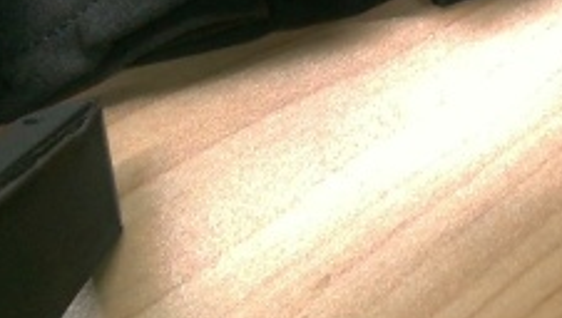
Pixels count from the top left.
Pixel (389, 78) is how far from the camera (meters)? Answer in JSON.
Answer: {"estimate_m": 0.109}
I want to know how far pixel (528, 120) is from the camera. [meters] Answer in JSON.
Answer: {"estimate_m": 0.103}
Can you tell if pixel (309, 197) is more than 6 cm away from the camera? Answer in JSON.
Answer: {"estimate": true}
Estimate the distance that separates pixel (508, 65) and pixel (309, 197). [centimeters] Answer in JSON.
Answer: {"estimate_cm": 5.0}
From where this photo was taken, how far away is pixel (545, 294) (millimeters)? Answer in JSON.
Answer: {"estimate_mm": 93}
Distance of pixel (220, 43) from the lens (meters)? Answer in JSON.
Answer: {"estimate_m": 0.115}
